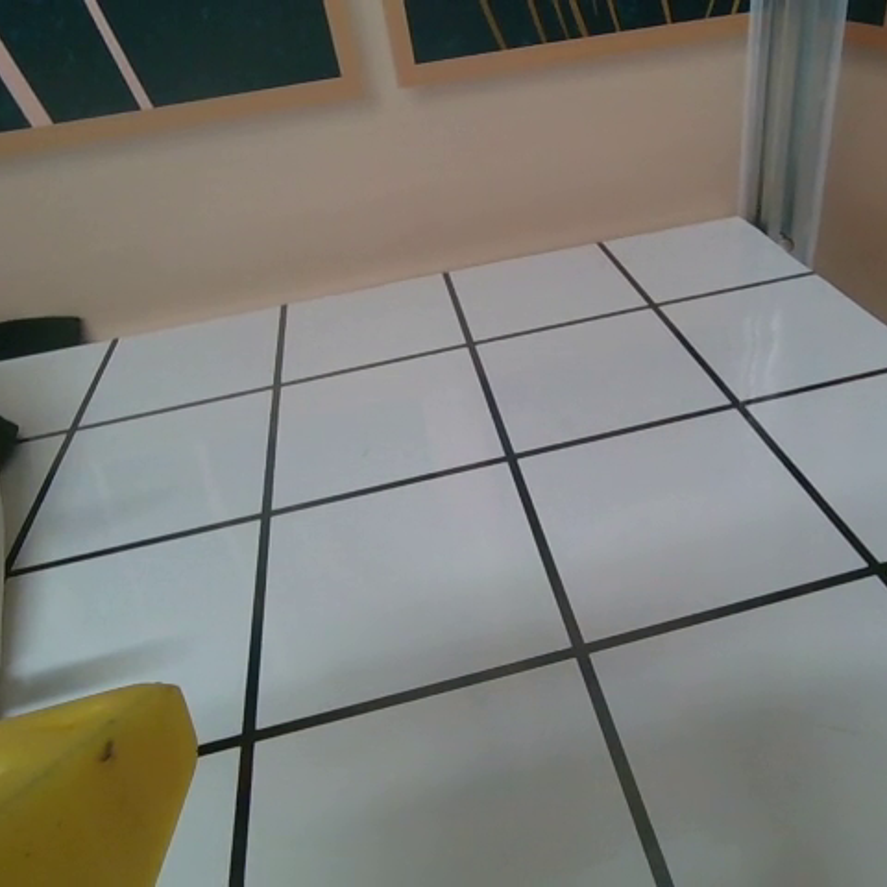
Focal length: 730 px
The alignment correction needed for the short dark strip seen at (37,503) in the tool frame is 8.4 inches left and 3.4 inches down.
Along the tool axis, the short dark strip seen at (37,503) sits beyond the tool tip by 7.8 inches.
